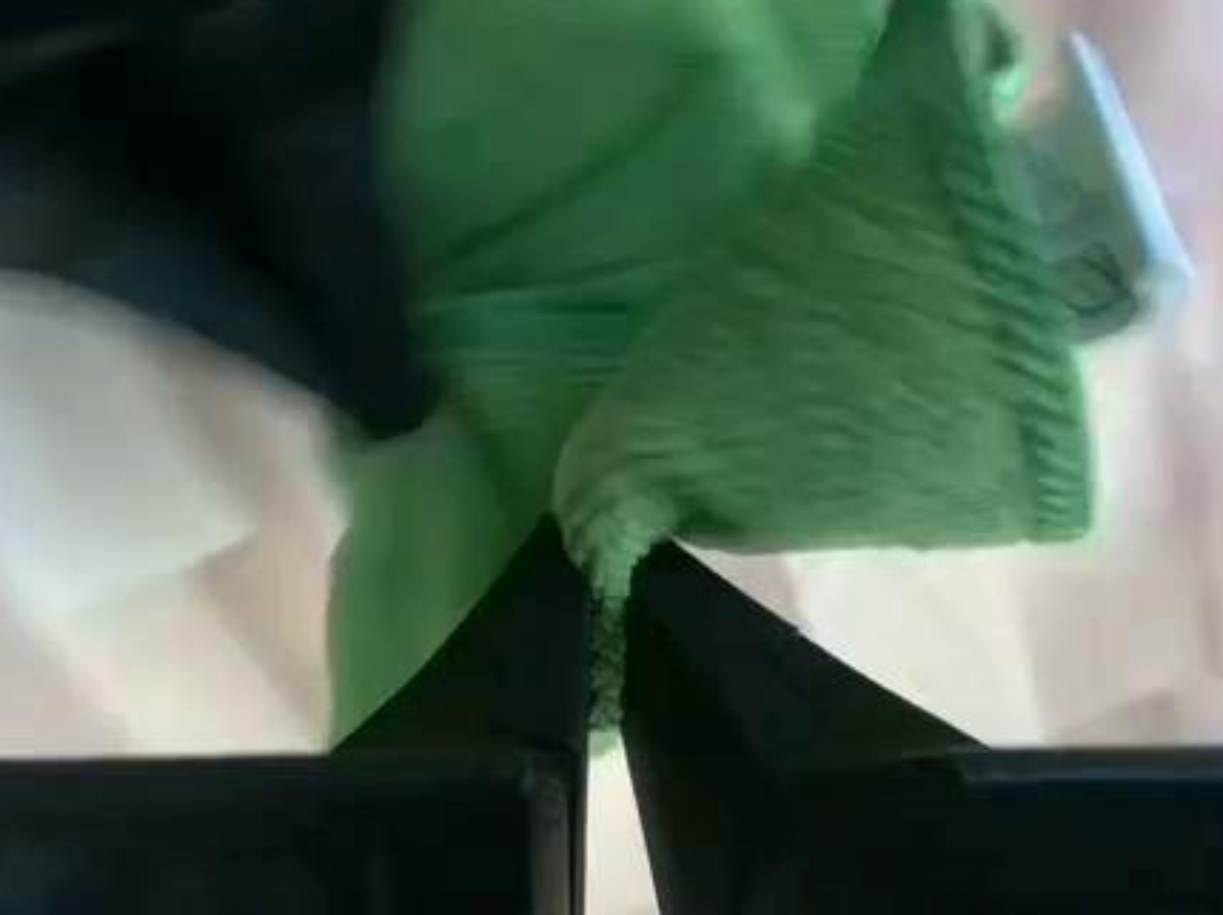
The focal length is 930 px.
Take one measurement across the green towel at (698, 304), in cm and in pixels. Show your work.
Actual size ≈ 6.7 cm
Edges: (415, 313), (1050, 293)
Size in pixels = sqrt((1050 - 415)^2 + (313 - 293)^2) = 635 px
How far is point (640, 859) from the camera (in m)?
0.21
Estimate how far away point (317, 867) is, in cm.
3.5
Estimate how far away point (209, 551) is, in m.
0.17
